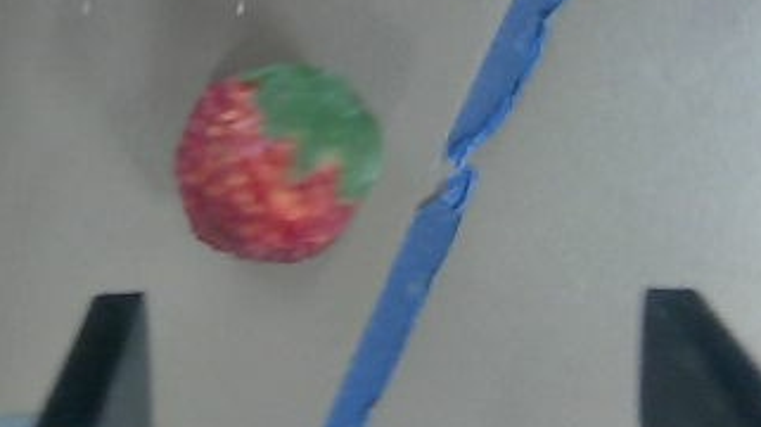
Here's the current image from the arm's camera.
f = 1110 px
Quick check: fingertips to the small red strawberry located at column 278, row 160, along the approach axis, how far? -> Around 28 millimeters
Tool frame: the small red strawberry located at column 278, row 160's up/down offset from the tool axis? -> Up: 19 millimeters
